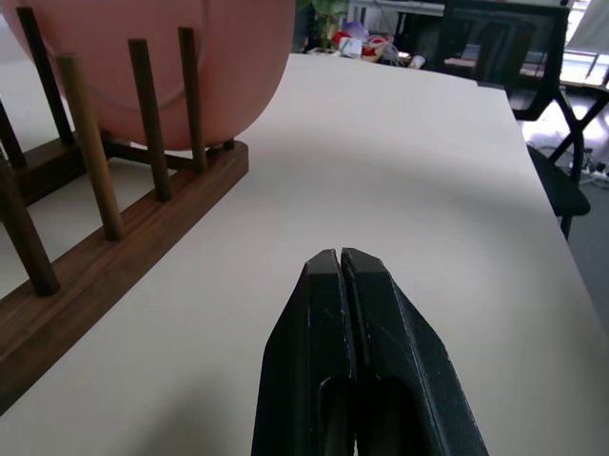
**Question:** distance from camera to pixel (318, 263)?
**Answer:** Around 0.088m.

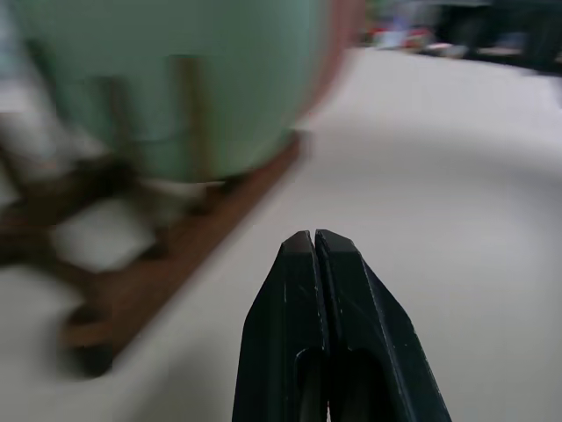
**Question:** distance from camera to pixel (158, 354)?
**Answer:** Around 0.141m.

